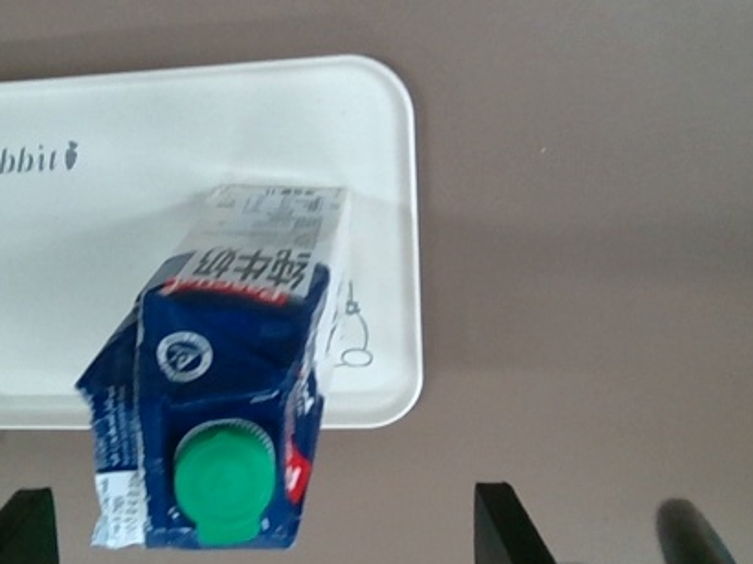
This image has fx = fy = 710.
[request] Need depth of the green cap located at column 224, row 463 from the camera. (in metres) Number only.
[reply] 0.214
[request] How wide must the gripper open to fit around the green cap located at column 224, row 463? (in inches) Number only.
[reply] 1.2
